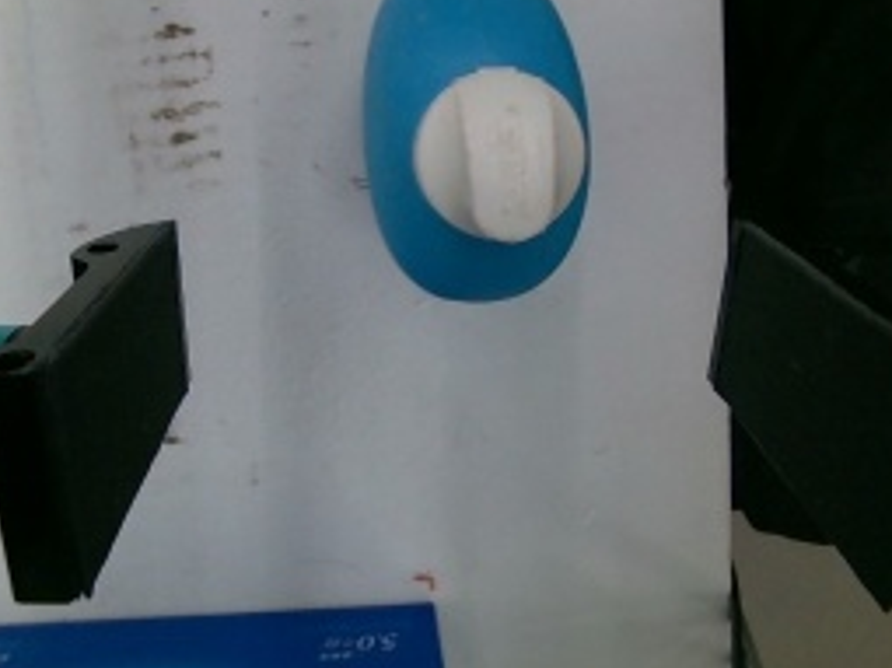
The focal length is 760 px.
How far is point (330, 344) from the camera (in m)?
0.34
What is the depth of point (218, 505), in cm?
35.0
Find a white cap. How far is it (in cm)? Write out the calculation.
Location: (501, 138)
Endpoints: (440, 94), (559, 213)
Size in pixels = √((559 - 440)² + (213 - 94)²) = 168 px
Actual size ≈ 3.1 cm
Depth = focal length · actual size / size in pixels = 760 · 3.1 / 168 = 14.0 cm
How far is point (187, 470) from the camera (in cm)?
34.8
